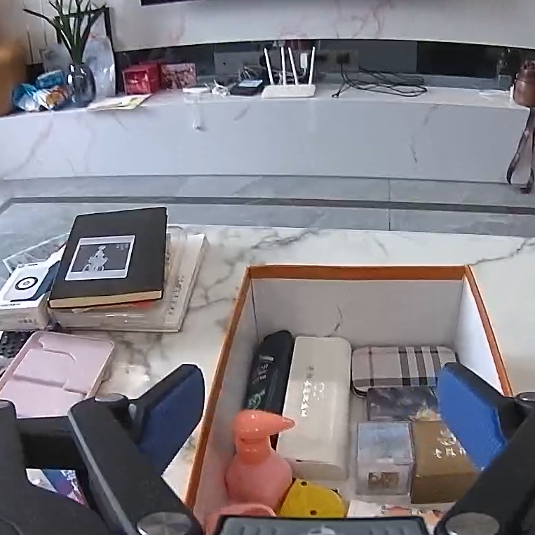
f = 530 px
Am I right that the white case at (316, 447) is wider than 13 centimetres?
Nope

